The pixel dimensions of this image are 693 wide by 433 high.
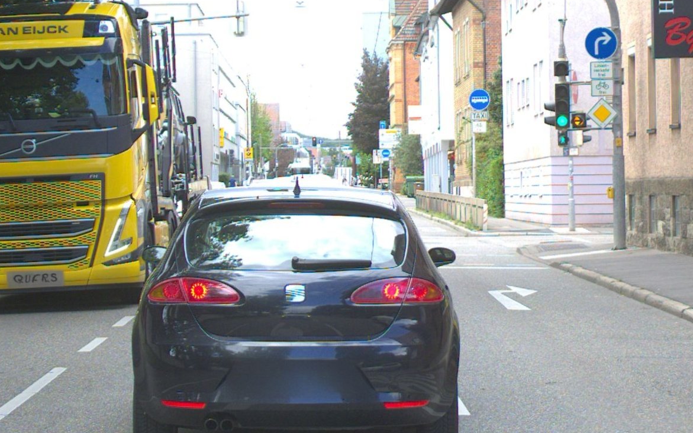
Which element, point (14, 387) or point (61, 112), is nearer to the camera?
point (14, 387)

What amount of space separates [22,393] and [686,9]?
16.7 m

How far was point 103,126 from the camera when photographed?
78.5 ft

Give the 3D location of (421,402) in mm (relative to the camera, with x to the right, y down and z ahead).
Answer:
(372, 919, 10087)

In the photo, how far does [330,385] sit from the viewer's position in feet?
32.8

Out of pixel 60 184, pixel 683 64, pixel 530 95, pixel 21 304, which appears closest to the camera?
pixel 60 184

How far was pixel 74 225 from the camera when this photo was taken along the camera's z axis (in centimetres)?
2388

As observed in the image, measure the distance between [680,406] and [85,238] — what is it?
11476 mm

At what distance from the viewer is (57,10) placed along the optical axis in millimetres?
27908

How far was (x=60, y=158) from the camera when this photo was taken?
78.5ft

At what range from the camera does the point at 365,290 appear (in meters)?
10.0

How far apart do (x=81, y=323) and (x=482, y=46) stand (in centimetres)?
5886

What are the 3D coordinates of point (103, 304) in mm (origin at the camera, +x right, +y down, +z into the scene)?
(-3031, 1089, 25327)

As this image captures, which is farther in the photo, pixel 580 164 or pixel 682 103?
pixel 580 164

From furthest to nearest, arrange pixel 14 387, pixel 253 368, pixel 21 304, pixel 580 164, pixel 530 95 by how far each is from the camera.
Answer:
1. pixel 530 95
2. pixel 580 164
3. pixel 21 304
4. pixel 14 387
5. pixel 253 368

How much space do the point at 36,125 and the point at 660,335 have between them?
26.6 feet

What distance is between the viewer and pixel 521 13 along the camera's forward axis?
211 ft

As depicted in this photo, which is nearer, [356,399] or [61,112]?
[356,399]

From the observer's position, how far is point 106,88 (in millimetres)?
26042

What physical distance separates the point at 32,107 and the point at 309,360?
54.7 ft

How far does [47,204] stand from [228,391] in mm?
14350

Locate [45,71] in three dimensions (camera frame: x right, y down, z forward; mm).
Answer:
(-3570, -1710, 24076)

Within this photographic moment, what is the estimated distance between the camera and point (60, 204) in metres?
24.0
